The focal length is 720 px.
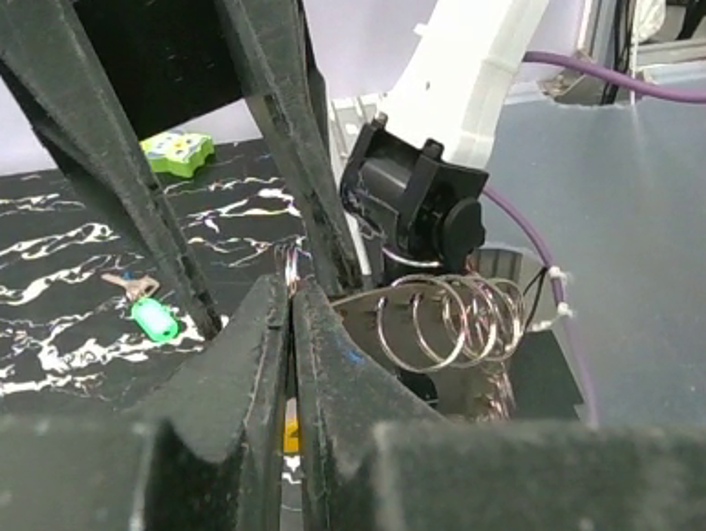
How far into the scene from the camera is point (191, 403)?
3.21 inches

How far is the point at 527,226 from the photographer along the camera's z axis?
1.949 feet

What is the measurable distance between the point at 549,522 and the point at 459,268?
463mm

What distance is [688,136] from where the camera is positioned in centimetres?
70.0

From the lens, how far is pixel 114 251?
2.014 ft

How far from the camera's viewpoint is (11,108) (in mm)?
687

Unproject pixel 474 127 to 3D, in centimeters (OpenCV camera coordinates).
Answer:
(7.4, -8.5, 43.9)

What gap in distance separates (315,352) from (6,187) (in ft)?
2.253

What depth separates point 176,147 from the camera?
2.269ft

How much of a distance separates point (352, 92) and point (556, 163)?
0.223 m

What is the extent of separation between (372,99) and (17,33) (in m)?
0.637

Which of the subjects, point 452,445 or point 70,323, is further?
point 70,323

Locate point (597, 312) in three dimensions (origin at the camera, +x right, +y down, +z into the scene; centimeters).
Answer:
(17.9, 3.4, 54.7)

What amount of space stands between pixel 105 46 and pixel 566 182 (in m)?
0.554

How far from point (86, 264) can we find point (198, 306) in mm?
488

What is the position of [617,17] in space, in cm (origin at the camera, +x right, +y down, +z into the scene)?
(26.2, -24.6, 71.0)

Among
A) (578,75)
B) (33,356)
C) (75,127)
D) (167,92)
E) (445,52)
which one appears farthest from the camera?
(578,75)

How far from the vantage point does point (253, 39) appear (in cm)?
15.2

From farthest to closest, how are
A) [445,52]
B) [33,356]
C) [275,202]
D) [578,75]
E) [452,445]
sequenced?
[578,75], [275,202], [33,356], [445,52], [452,445]

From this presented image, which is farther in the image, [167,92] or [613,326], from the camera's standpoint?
[613,326]

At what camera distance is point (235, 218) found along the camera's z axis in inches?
25.15

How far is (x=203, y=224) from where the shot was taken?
0.636 m

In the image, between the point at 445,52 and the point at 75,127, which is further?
the point at 445,52
